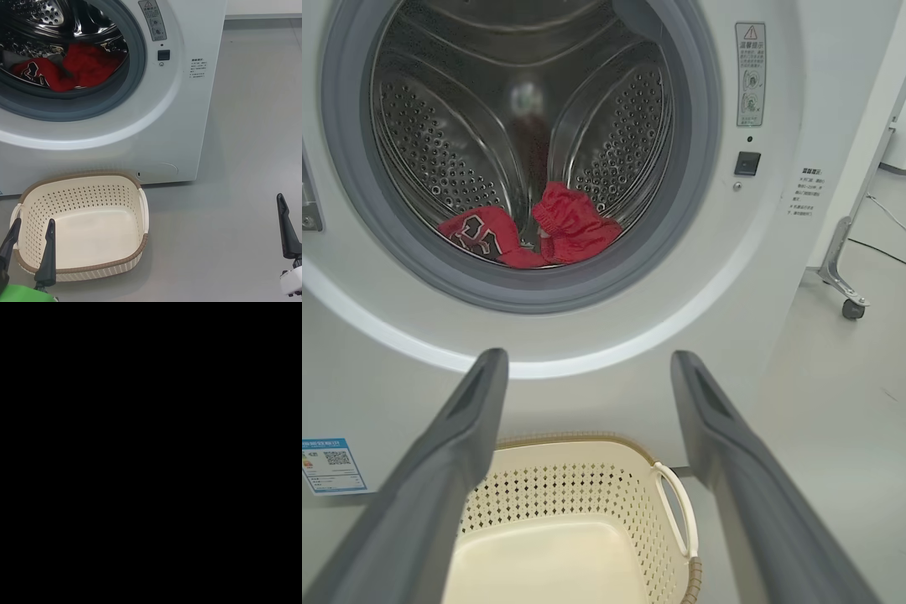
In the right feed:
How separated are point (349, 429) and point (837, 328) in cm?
109.0

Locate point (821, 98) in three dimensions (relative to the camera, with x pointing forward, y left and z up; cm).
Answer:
(34.4, -18.1, 17.0)

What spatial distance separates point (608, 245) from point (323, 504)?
50.6 cm

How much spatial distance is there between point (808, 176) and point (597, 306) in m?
0.237

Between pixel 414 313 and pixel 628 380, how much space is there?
0.243 m

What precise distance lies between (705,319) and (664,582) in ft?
0.918

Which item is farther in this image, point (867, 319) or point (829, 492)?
point (867, 319)

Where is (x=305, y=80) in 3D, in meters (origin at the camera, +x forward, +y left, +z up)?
(0.293, 0.218, 0.163)

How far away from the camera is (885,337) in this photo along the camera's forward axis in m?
1.045

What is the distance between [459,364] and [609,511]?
0.933ft

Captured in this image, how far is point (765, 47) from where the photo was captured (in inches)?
13.13

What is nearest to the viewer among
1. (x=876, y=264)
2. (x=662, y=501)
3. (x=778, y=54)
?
(x=778, y=54)

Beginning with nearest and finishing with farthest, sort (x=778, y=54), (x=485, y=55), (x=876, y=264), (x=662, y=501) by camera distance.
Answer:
(x=778, y=54), (x=662, y=501), (x=485, y=55), (x=876, y=264)

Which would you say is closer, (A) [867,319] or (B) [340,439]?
(B) [340,439]

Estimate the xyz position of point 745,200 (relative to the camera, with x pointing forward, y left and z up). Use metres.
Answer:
(0.400, -0.137, 0.096)

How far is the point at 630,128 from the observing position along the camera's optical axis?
2.142 feet

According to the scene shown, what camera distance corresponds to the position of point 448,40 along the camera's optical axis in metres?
0.580

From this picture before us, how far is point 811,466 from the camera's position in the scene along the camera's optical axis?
2.176 ft

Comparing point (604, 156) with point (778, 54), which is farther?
point (604, 156)

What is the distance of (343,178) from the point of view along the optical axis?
1.073 feet

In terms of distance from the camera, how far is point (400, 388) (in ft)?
1.381

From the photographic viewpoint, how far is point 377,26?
0.285 metres

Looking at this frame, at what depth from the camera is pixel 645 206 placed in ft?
1.419
